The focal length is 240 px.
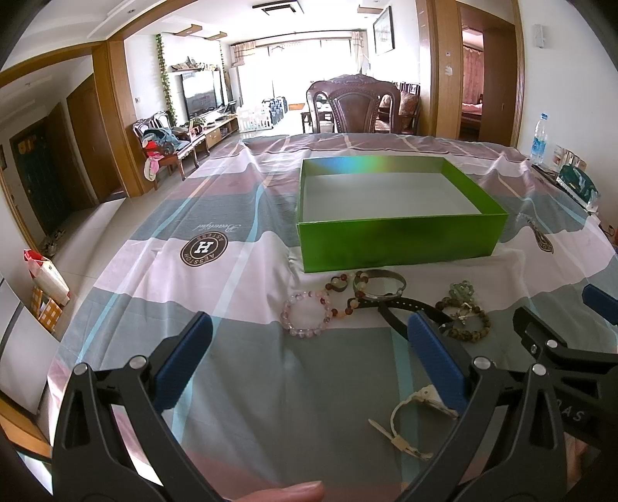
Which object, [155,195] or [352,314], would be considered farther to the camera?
[155,195]

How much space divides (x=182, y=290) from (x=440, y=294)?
12.88 inches

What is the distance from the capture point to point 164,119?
110.86 inches

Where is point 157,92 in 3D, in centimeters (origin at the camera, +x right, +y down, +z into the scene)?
(-235.1, -234.4, 253.3)

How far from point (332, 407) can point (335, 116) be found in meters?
1.15

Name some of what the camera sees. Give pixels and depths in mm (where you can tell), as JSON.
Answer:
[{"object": "empty green box", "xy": [402, 239], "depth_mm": 257}, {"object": "metal bangle", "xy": [381, 286]}, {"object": "pink bead bracelet", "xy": [307, 315]}, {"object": "red-and-amber bead strand", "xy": [350, 295]}, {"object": "white watch", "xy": [425, 394], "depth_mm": 158}]

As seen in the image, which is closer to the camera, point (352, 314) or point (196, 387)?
point (196, 387)

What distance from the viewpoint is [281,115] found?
4717 millimetres

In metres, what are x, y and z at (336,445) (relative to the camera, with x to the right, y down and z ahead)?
(0.022, 0.161, 0.139)

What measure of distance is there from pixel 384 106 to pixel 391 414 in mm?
3420

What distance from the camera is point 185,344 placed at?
8.0 cm

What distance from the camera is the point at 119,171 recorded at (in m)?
2.42

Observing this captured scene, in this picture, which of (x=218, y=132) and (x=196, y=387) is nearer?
(x=196, y=387)

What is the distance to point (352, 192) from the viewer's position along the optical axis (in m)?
0.43

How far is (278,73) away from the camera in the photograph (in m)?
4.60

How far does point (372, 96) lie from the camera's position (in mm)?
950

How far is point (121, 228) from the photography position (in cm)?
203.1

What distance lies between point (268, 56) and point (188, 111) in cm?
262.8
